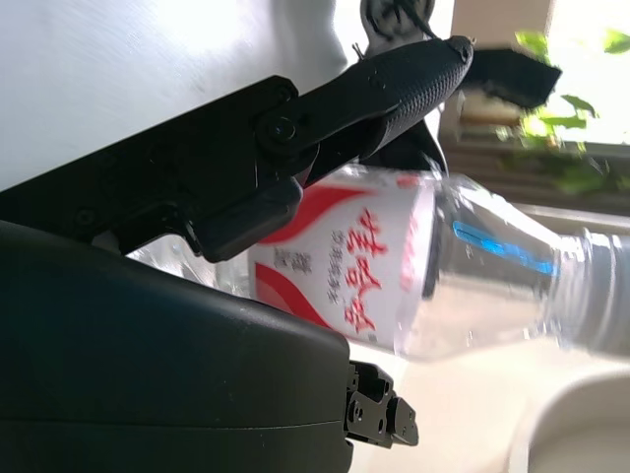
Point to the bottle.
(413,271)
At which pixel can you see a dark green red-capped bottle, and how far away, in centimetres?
Dark green red-capped bottle not found
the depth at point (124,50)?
About 13.8 cm
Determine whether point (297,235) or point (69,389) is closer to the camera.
Point (69,389)
